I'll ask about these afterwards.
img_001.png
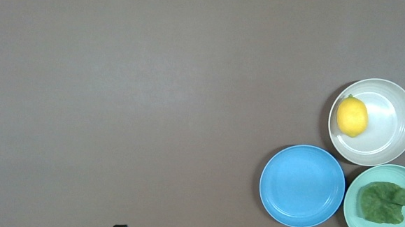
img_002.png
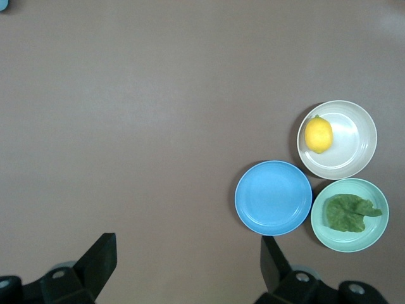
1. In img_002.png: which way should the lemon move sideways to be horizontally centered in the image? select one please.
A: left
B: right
A: left
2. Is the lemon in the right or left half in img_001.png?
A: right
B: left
A: right
